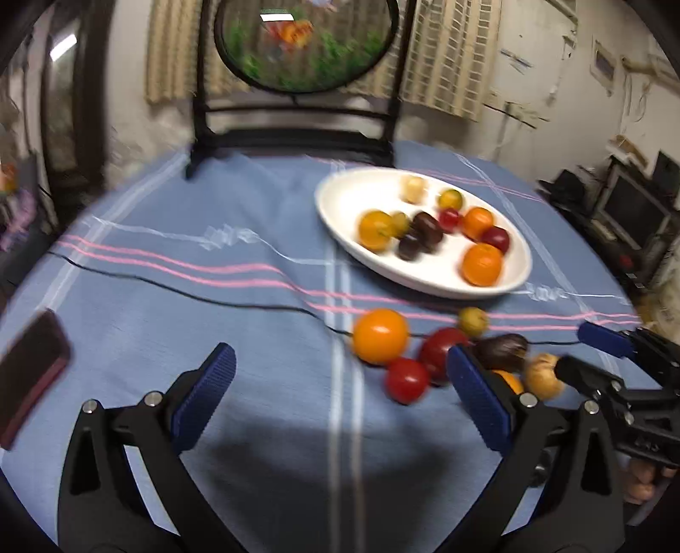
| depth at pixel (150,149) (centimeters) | 94.0 |
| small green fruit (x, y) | (473,321) |
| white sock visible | No |
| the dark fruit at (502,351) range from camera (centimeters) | 14.4 |
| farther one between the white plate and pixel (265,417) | white plate |
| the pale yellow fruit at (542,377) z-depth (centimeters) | 13.8 |
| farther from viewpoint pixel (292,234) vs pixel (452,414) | pixel (292,234) |
